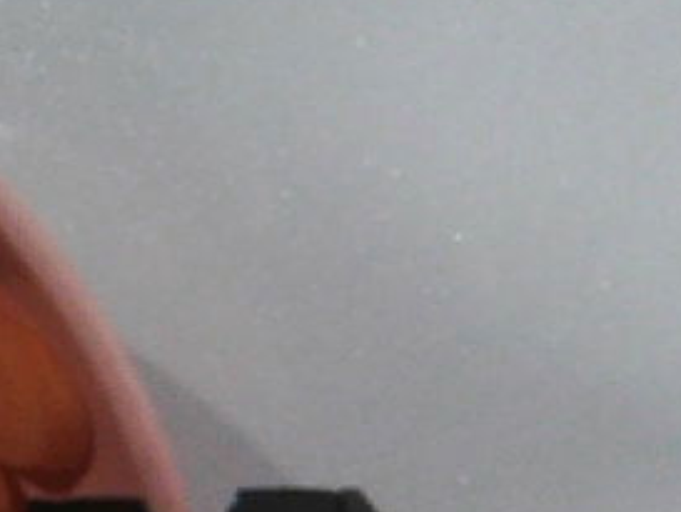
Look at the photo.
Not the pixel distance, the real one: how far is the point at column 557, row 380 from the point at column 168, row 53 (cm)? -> 6cm or so.
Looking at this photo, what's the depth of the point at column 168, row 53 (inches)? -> 6in, roughly.
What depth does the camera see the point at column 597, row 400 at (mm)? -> 152mm.
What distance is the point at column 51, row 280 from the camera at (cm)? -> I'd say 14cm.
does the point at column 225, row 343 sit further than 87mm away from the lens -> yep
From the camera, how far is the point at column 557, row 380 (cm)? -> Estimated at 15cm.
